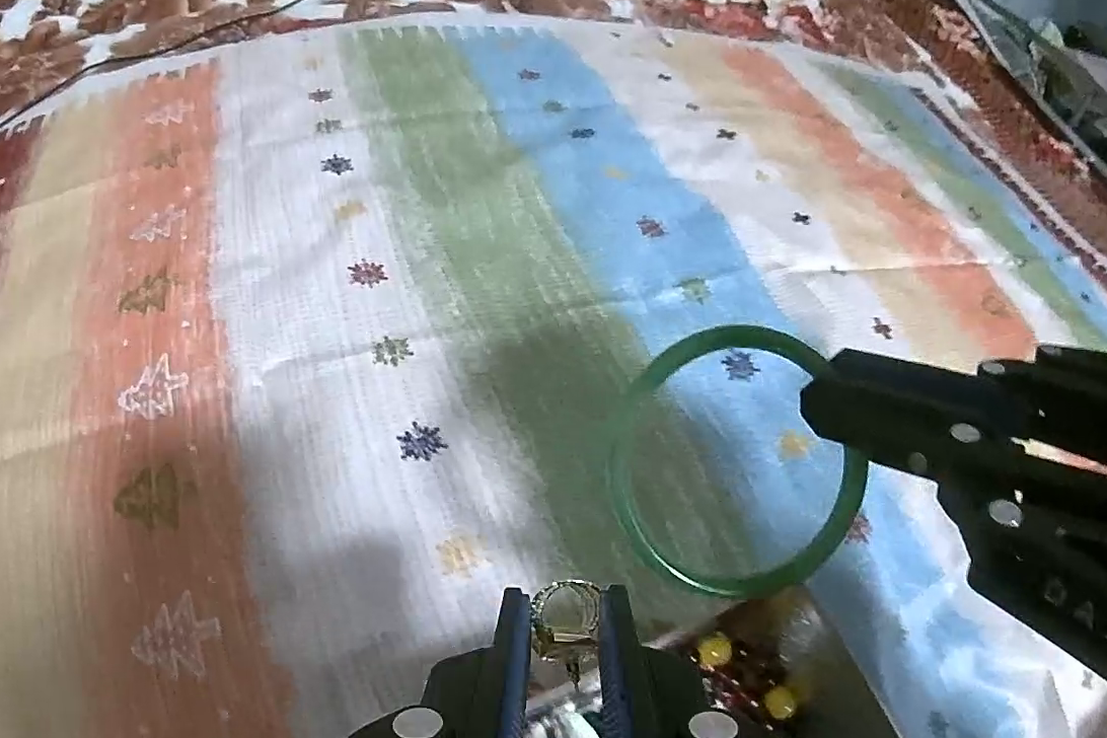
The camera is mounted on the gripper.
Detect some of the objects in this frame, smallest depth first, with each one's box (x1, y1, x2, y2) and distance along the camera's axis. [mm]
1. yellow bead: [763, 685, 798, 722], 239 mm
2. yellow bead: [696, 632, 733, 669], 253 mm

